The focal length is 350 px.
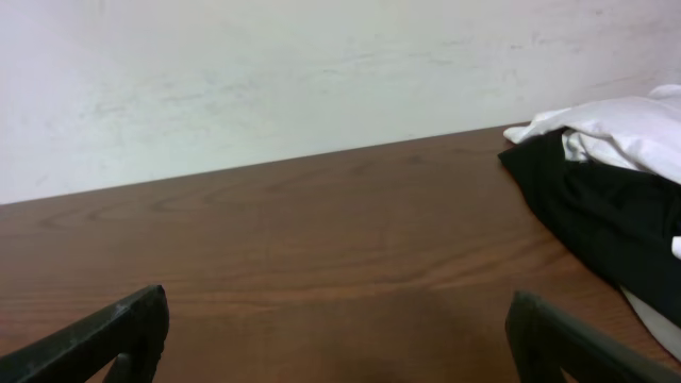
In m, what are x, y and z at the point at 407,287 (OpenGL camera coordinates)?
(0.064, -0.090, -0.318)

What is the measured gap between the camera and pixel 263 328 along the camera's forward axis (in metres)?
0.305

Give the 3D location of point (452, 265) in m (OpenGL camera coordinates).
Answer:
(0.111, -0.073, -0.332)

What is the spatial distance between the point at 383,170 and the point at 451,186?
108mm

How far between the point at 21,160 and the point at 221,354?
0.600 metres

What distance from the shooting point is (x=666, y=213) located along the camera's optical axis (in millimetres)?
276

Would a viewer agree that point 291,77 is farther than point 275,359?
Yes

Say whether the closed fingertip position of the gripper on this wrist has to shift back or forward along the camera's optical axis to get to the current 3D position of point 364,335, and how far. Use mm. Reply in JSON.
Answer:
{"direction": "forward", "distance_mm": 187}

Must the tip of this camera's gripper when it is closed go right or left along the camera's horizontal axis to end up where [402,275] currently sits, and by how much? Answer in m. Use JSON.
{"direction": "right", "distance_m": 0.063}

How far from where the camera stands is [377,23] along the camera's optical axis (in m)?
0.496

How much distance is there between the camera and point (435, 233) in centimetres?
37.7

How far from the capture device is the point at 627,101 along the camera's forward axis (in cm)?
37.6

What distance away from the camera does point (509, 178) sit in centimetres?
44.7

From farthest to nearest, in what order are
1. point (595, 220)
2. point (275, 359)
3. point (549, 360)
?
point (595, 220), point (275, 359), point (549, 360)

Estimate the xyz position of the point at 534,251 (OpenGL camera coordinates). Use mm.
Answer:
(190, -59, -330)

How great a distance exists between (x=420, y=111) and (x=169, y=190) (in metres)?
0.441

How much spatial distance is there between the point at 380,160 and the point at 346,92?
0.395ft

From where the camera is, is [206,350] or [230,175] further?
[230,175]

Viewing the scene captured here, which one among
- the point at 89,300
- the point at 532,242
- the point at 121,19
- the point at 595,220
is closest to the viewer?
the point at 595,220

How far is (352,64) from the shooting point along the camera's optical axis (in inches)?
20.65

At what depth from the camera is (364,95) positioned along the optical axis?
54.8 centimetres

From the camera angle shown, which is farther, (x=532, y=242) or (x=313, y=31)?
(x=313, y=31)

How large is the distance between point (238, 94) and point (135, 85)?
165 mm

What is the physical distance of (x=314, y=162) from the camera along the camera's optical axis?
23.09 inches

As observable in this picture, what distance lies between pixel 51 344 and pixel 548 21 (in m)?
0.619

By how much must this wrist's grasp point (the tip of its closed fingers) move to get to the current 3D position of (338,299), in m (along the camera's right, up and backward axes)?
(0.002, -0.067, -0.225)

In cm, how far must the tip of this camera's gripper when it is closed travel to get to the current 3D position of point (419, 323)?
21.4
